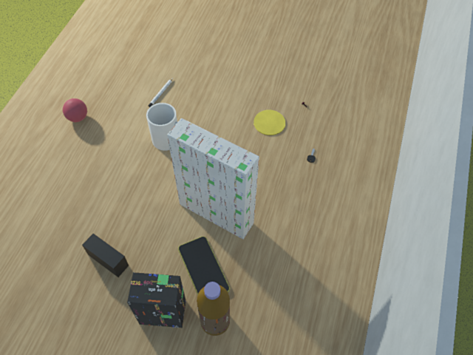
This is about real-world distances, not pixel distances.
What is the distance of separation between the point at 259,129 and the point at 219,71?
25.4 centimetres

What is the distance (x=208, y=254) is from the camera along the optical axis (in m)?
1.188

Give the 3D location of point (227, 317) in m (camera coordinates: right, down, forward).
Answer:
(-0.019, 0.291, 1.029)

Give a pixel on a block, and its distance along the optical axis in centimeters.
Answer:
(106, 255), 113.1 centimeters

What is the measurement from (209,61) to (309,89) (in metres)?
0.324

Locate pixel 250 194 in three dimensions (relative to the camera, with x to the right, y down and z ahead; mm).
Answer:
(30, 38, 1072)

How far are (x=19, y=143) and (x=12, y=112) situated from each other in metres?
0.119

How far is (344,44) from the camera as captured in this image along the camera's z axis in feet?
5.213

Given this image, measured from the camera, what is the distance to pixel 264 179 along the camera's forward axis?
1312 mm

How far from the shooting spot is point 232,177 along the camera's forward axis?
100.6cm

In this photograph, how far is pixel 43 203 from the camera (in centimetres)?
126.8

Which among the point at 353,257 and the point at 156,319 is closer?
the point at 156,319

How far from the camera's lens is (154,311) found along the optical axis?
1013mm

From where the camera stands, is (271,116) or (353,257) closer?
(353,257)

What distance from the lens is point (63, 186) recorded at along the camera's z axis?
129.5 centimetres

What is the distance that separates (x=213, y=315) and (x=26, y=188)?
25.23 inches

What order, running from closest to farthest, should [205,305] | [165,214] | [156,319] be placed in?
[205,305]
[156,319]
[165,214]

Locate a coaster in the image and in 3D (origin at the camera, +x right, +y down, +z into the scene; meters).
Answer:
(269, 122), at (0.094, -0.157, 1.410)

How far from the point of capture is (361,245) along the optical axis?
1.213m
